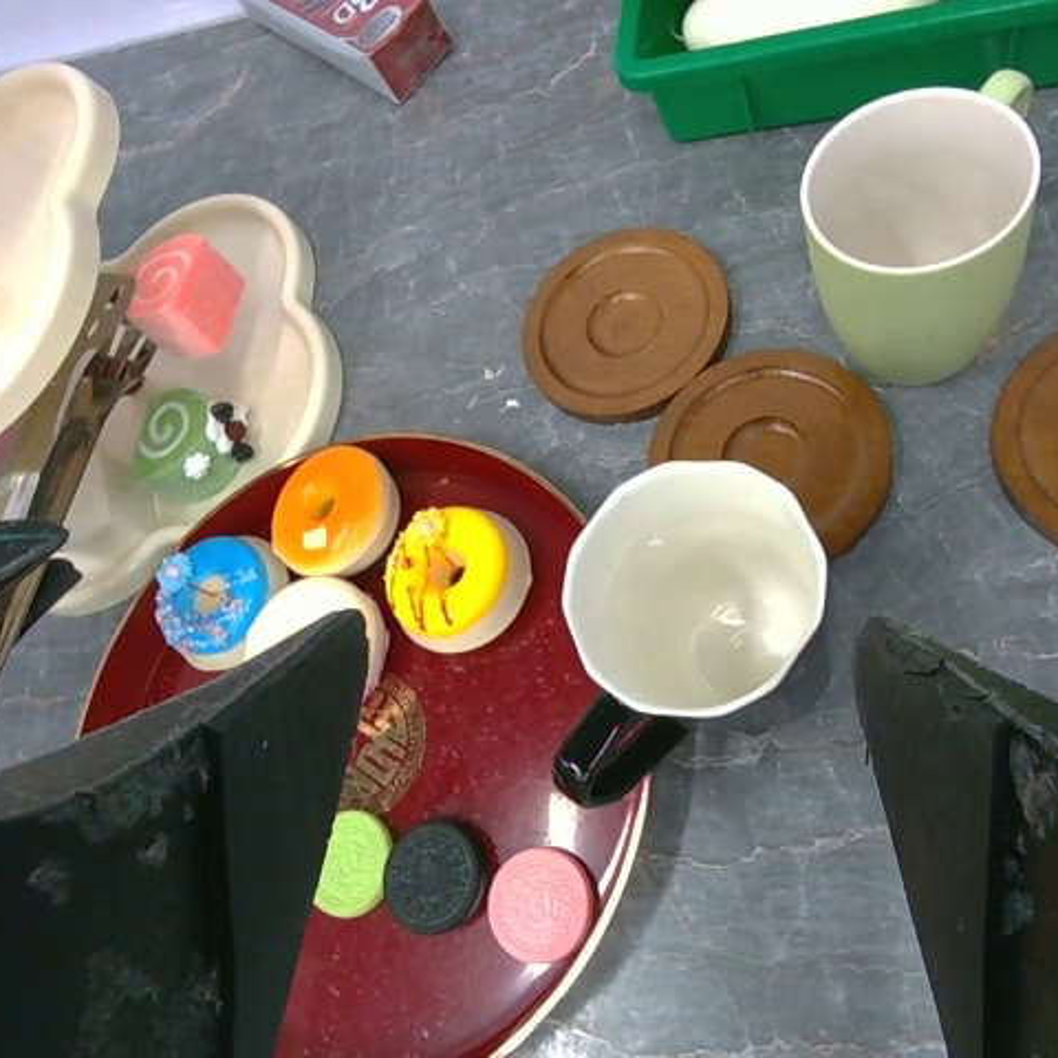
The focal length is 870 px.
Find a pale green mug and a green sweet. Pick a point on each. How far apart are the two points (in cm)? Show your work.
Pale green mug: at (920, 223), depth ≈ 37.0 cm
Green sweet: at (353, 860), depth ≈ 37.8 cm
Offset in the image plane ≈ 37.1 cm
Depth offset = 37.8 − 37.0 = 0.8 cm
Distance = √(offset in the image plane² + depth offset²) = √(37.1² + 0.8²) = 37.1 cm
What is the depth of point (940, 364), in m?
0.364
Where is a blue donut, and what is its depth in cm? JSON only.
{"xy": [210, 596], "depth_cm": 42.9}
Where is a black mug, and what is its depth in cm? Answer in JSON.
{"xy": [688, 585], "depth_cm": 33.6}
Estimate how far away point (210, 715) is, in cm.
9.8
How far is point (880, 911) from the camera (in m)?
0.321
